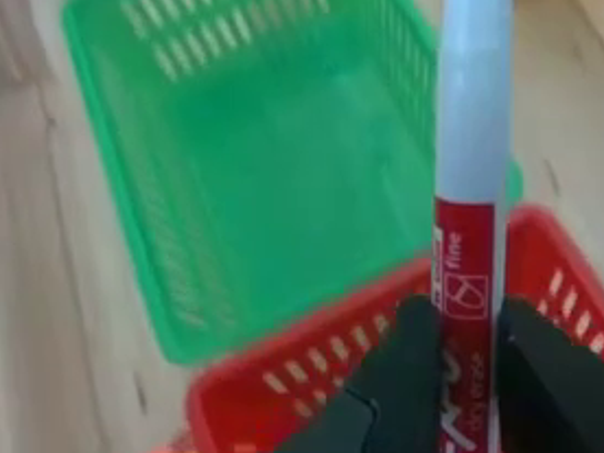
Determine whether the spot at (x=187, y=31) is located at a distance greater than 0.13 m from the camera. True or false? true
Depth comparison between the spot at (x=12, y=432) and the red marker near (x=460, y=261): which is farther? the spot at (x=12, y=432)
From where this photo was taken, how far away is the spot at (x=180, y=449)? about 0.237 m
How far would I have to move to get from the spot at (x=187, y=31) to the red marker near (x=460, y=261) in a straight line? about 0.227 m
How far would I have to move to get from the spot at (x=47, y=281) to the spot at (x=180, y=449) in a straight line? about 0.097 m
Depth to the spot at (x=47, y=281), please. about 0.294 m
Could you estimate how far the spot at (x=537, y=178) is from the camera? about 0.254 m
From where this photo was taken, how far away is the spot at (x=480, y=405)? about 0.096 m
